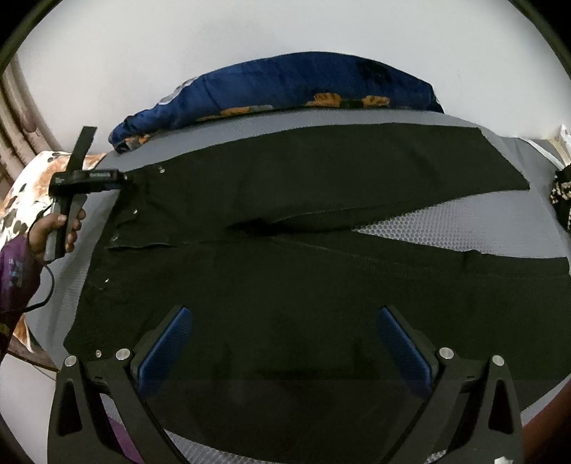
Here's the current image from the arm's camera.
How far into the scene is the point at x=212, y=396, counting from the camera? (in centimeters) It's about 14.2 centimeters away.
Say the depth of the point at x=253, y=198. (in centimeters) It's about 23.9 centimeters away.
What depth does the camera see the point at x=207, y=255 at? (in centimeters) 21.2 centimeters or so.
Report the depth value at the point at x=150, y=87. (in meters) It's 0.416 meters away.
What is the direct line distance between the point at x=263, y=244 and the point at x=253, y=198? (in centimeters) roughly 5.9 centimeters
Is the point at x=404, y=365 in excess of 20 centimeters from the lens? no
